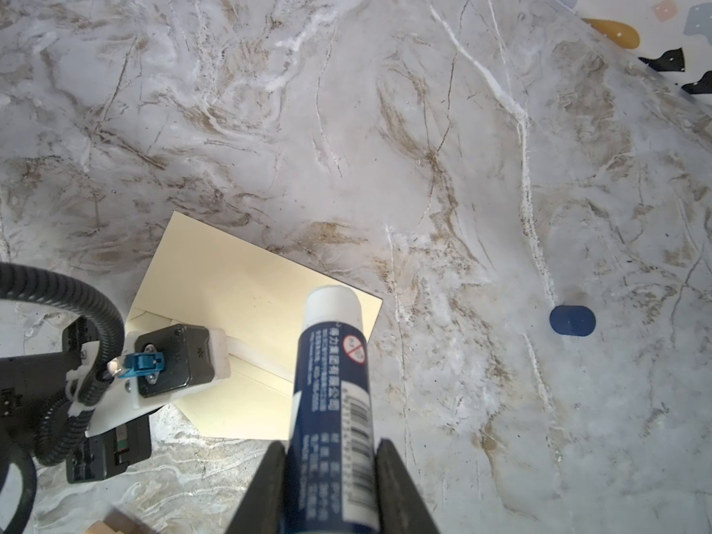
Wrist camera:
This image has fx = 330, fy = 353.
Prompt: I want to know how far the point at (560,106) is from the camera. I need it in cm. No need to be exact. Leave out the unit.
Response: 35

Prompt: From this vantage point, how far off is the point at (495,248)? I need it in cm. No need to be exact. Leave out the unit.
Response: 33

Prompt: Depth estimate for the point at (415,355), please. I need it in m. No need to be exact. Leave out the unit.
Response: 0.31

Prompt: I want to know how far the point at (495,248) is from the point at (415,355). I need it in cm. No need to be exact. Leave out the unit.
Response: 12

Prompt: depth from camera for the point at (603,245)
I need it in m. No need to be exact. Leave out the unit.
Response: 0.34

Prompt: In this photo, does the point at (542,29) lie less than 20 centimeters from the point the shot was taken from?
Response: nope

